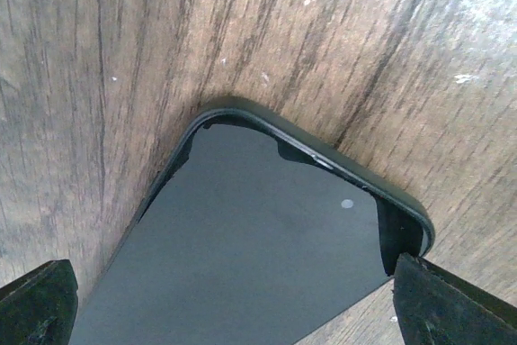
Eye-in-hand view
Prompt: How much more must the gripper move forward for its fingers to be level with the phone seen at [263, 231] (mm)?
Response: About 6 mm, forward only.

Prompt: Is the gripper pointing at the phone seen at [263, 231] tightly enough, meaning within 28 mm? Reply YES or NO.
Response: YES

